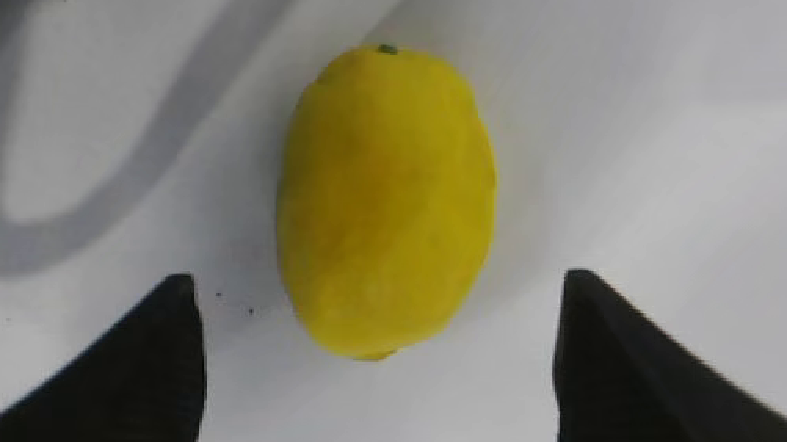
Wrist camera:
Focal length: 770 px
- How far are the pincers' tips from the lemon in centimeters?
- 4.5 centimeters.
